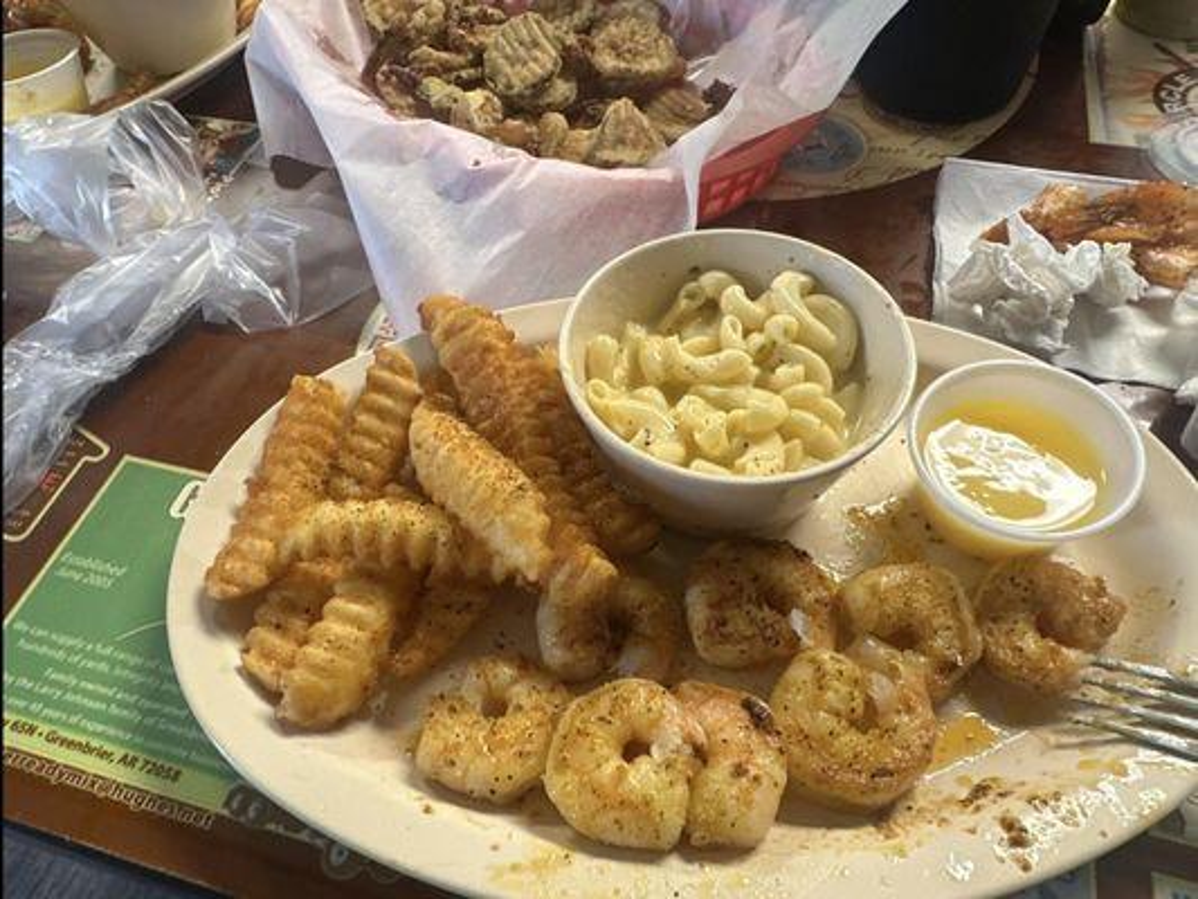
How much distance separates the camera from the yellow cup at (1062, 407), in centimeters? Its depth is about 48.7 cm.
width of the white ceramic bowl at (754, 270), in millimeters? About 104 mm, judging by the image.
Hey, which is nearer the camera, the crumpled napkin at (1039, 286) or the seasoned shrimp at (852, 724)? The seasoned shrimp is in front.
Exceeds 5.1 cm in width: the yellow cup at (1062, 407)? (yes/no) yes
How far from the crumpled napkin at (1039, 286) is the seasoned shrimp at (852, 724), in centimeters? roughly 19.1 cm
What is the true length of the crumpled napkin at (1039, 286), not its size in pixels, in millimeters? Approximately 66 mm.
